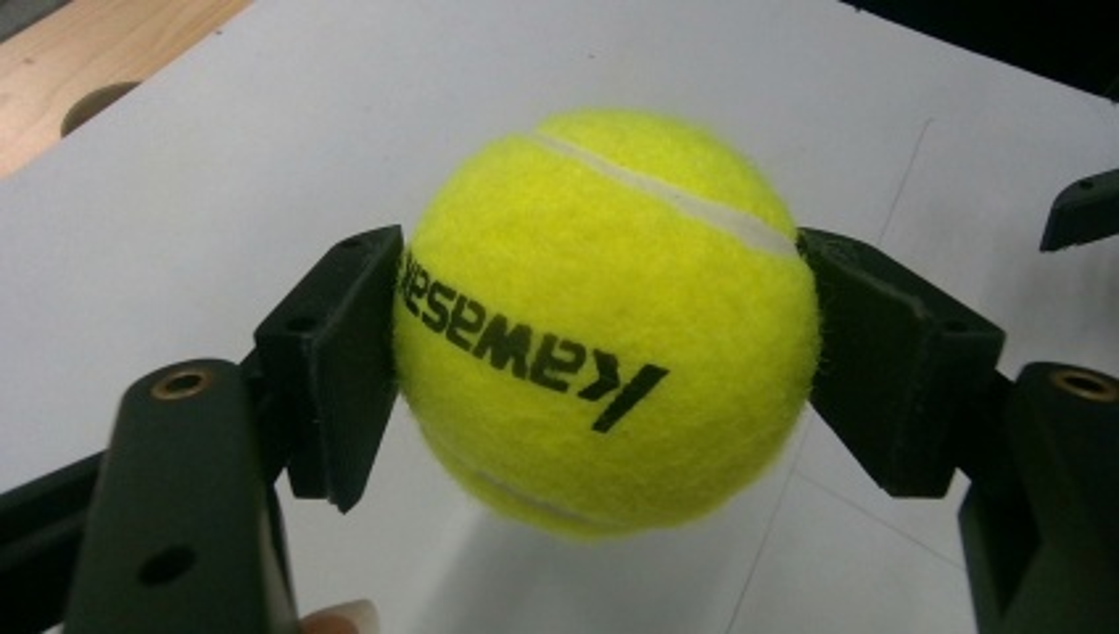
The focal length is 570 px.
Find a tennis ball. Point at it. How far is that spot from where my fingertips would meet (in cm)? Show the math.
Where the fingertips would meet: at (584, 292), depth ≈ 10.8 cm
Tennis ball: at (608, 328), depth ≈ 7.9 cm
Ahead = object depth - fingertip depth = 7.9 - 10.8 = -2.9 cm
Right of the fingertips ≈ 0.2 cm
Down from the fingertips ≈ 0.6 cm
Distance = sqrt(ahead^2 + right^2 + down^2) = sqrt((-2.9)^2 + 0.2^2 + 0.6^2) = 3.0 cm
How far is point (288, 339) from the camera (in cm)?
7.5
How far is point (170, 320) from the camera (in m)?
0.195
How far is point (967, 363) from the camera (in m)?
0.076
